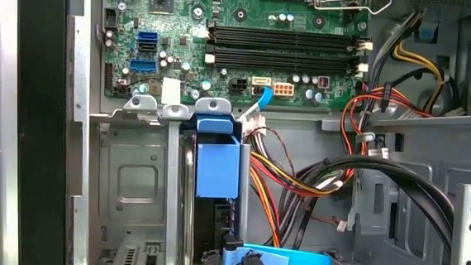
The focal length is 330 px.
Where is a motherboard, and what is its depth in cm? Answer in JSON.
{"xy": [220, 20], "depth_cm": 29.4}
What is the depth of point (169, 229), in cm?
16.3
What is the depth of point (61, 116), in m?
0.134
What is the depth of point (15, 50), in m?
0.130
